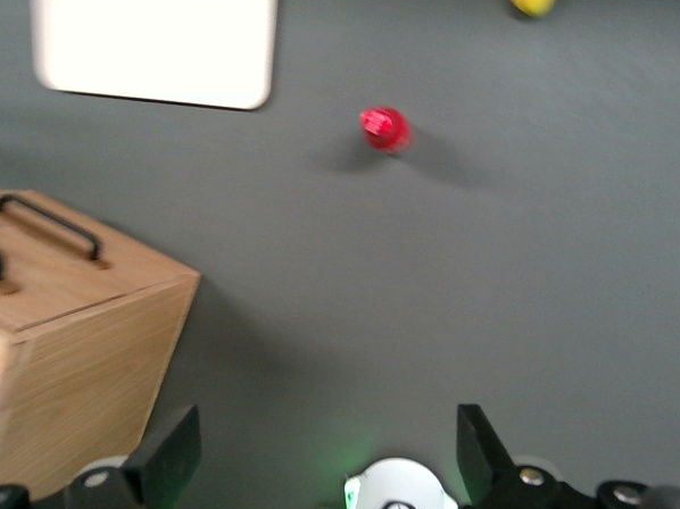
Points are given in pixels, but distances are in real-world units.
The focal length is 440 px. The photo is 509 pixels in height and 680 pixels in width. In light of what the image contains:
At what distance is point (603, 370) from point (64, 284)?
28.58 inches

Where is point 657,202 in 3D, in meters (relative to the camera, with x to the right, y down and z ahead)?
(0.418, -0.068, 0.561)

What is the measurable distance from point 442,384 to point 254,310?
1.033 feet

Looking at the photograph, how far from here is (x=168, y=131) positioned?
689 mm

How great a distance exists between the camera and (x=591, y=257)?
1.931ft

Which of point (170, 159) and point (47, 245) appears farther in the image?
point (170, 159)

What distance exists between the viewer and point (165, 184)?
70.5 centimetres

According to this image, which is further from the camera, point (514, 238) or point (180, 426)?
point (514, 238)

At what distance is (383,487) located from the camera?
0.687 m

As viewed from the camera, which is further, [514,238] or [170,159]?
[170,159]

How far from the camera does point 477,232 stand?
2.010 ft

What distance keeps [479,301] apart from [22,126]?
0.789m

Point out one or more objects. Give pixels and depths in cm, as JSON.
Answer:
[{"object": "cabinet", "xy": [83, 351], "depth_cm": 49.5}]

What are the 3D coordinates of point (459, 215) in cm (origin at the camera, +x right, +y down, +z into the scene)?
(16.8, -5.5, 61.3)

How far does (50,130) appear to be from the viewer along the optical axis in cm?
72.9

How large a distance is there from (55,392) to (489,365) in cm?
55.9

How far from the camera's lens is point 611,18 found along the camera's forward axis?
539 millimetres

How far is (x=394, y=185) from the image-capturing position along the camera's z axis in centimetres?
62.5
